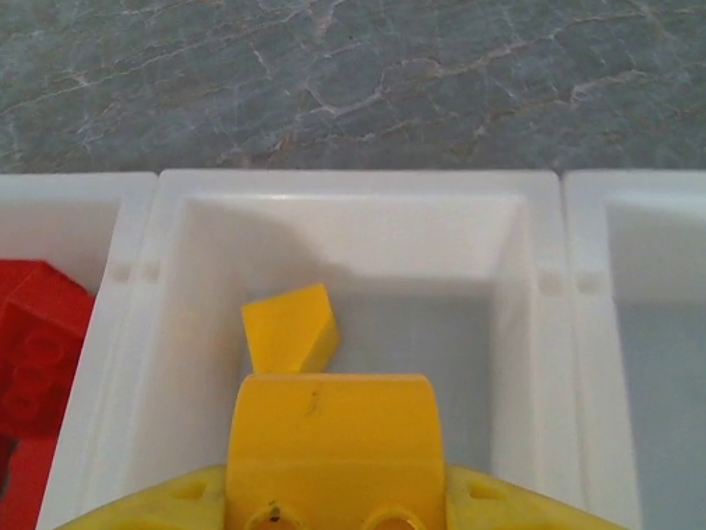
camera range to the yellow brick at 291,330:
193 millimetres
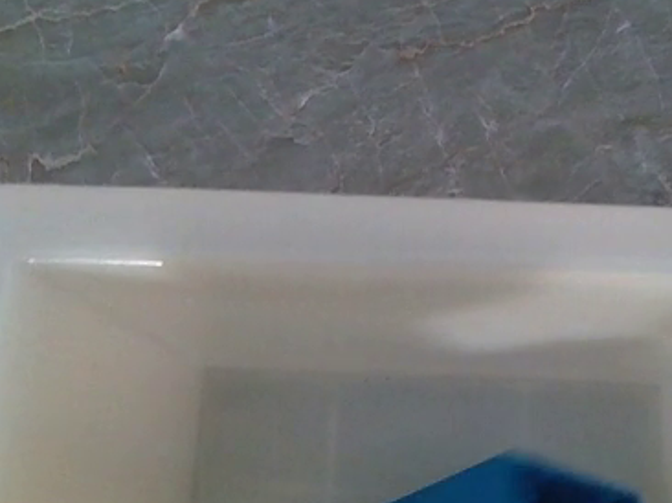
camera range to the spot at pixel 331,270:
85 millimetres
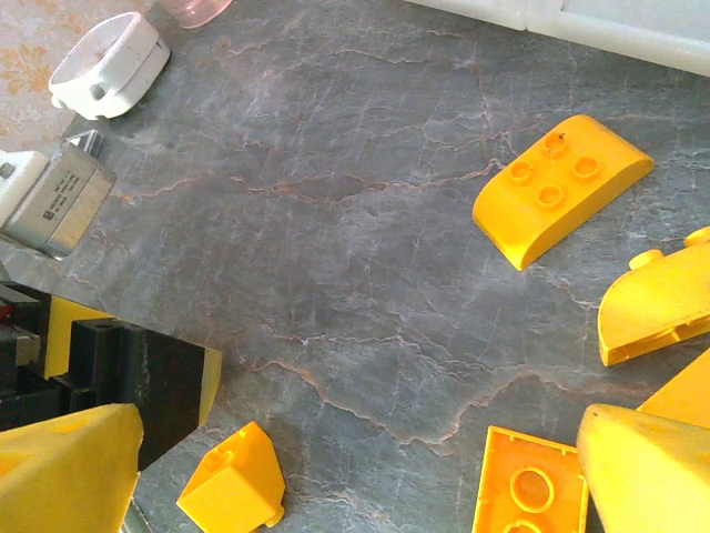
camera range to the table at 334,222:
231 millimetres
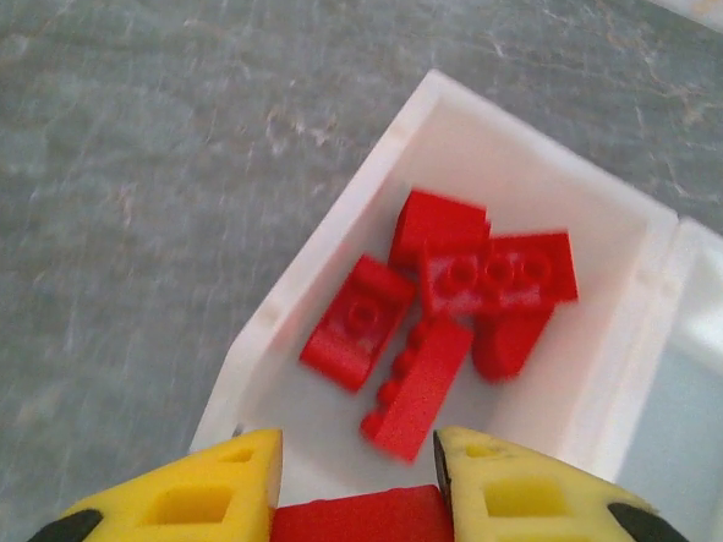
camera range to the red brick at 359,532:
76 millimetres
